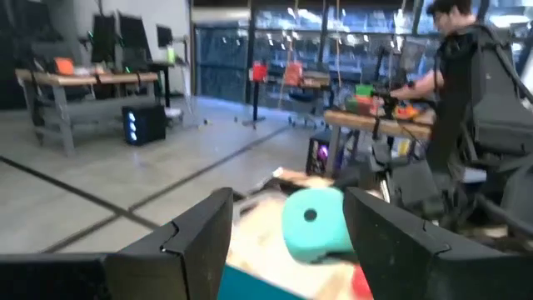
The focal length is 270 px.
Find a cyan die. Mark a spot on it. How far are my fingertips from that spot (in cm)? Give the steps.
Where the fingertips would meet: pixel (293, 199), depth: about 11.0 cm
Cyan die: pixel (316, 221), depth: about 32.3 cm
Forward = object depth - fingertip depth = 32.3 - 11.0 = 21.3 cm
Right of the fingertips: about 4.8 cm
Down from the fingertips: about 6.3 cm
Distance = sqrt(forward^2 + right^2 + down^2) = sqrt(21.3^2 + 4.8^2 + 6.3^2) = 22.7 cm
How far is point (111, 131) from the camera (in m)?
3.80
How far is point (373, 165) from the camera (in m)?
0.34
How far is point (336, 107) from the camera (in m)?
2.14
